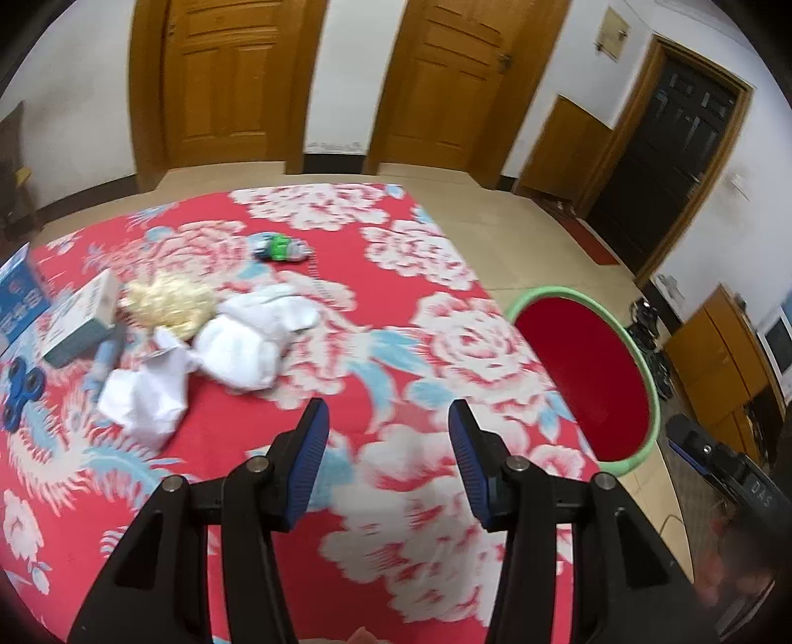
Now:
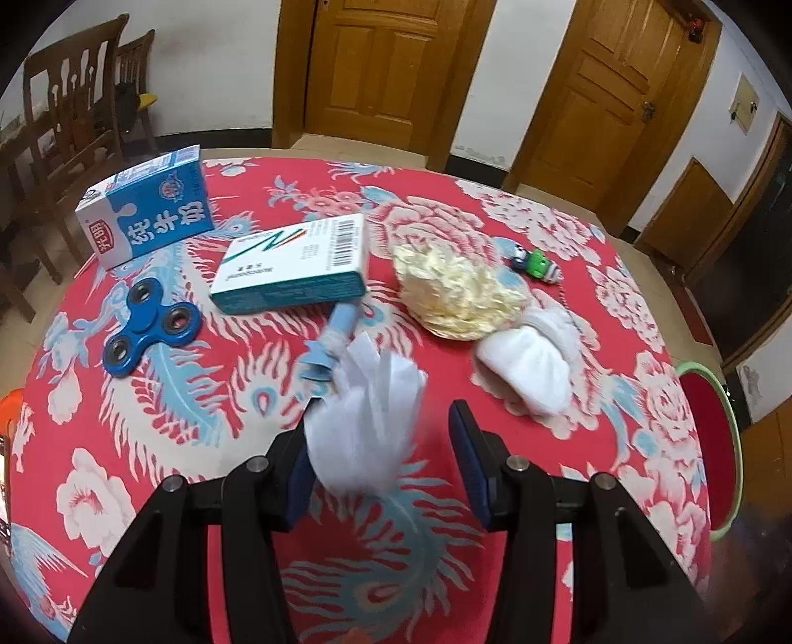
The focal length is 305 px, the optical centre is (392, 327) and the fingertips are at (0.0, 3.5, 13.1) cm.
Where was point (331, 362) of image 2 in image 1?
[98, 386]
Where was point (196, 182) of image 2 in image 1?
[29, 275]
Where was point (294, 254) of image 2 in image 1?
[73, 315]
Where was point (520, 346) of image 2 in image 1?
[211, 335]
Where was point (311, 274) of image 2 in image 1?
[76, 328]
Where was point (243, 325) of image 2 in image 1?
[65, 372]
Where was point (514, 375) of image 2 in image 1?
[206, 363]
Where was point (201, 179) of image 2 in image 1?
[33, 271]
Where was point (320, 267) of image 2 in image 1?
[81, 321]
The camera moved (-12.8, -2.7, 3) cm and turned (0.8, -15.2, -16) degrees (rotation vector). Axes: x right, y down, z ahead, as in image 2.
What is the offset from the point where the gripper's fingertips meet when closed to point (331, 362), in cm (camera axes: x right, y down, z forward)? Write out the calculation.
In image 1: (98, 386)
Lens distortion: too large to triangulate
Depth by eye ≈ 14.1 cm
Right of the camera = (x − centre x) × depth / focal length = (331 − 392) × 14.1 / 305 = -2.8 cm
Down from the camera = (y − centre y) × depth / focal length = (362 − 327) × 14.1 / 305 = 1.6 cm
Offset = (right, down, depth) − fingertips = (-2.8, 1.6, 14.1) − (0.0, 3.5, 13.1) = (-2.8, -1.9, 1.0) cm
Is that point where the fingertips would close? no
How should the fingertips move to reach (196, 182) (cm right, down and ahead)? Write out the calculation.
In image 1: (29, 275)
Lens distortion: too large to triangulate
Depth by eye ≈ 16.5 cm
Right of the camera ≈ -14.0 cm
Down from the camera ≈ -10.3 cm
Offset = (right, down, depth) − fingertips = (-14.0, -10.3, 16.5) − (0.0, 3.5, 13.1) = (-14.0, -13.8, 3.4) cm
Is that point where the fingertips would close? no
